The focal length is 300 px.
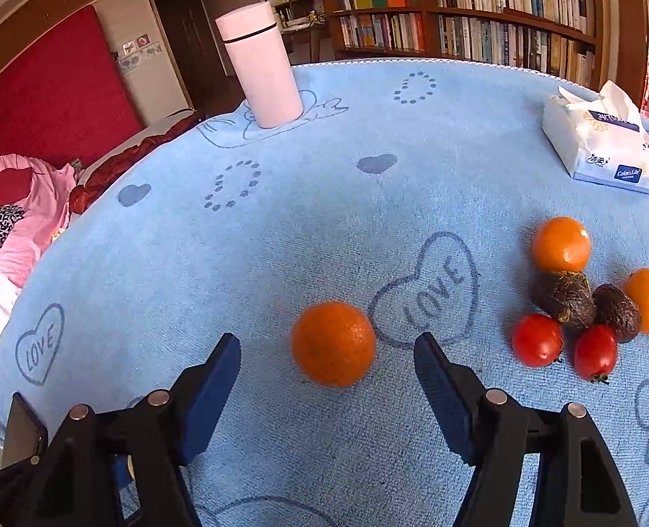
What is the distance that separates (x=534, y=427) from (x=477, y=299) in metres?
0.096

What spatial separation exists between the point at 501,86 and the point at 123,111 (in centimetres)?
325.1

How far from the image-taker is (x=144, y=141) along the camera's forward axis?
1323 millimetres

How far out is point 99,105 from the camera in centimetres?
199.9

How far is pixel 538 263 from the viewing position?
140 millimetres

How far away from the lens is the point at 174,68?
256.0 cm

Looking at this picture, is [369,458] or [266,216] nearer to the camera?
[369,458]

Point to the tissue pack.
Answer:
[605, 147]

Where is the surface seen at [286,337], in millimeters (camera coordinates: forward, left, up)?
(160, 21, -41)

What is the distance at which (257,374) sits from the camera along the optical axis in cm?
14.9

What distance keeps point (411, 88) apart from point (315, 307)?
1.034ft

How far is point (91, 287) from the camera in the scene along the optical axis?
0.605 feet

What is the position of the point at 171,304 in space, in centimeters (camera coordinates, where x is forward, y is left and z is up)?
(18.5, 10.4, -2.8)

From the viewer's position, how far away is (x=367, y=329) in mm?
127

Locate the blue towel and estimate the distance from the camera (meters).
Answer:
[328,215], 0.208 meters

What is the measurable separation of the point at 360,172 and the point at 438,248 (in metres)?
0.094

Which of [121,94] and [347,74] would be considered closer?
[347,74]

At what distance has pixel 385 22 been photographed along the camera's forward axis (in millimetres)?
1216

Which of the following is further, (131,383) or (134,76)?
(134,76)
